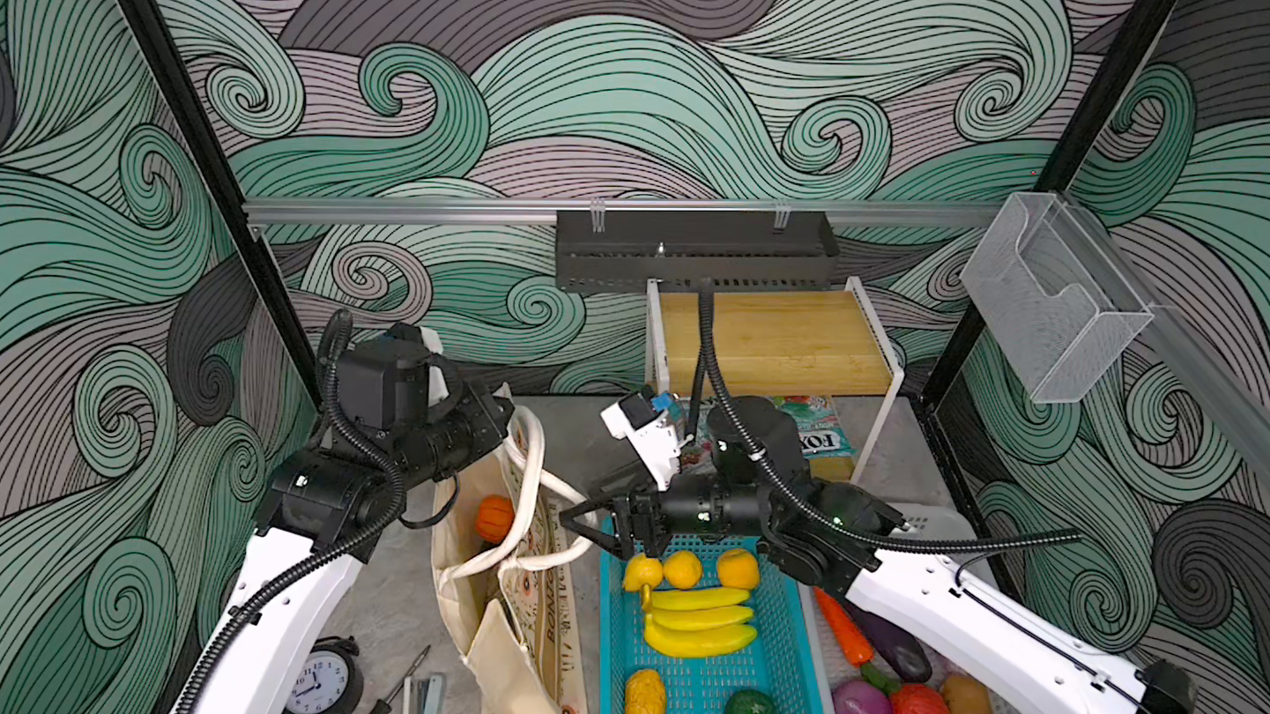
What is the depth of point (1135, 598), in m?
0.81
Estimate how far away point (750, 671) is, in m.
0.90
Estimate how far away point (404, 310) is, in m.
1.12
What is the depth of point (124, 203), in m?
0.76
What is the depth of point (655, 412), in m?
0.57
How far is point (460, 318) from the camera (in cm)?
115.8
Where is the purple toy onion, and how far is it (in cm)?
(863, 710), 79.7 cm
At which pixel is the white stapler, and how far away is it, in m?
(422, 698), 0.845 m
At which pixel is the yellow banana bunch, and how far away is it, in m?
(700, 621), 0.899 m
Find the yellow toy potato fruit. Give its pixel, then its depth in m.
(645, 696), 0.823 m
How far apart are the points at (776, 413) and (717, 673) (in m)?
0.52
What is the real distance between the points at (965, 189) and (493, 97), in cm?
70.4
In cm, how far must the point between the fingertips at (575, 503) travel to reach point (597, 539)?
6.2
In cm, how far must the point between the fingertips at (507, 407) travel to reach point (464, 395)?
10.8
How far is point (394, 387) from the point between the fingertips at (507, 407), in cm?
21.5
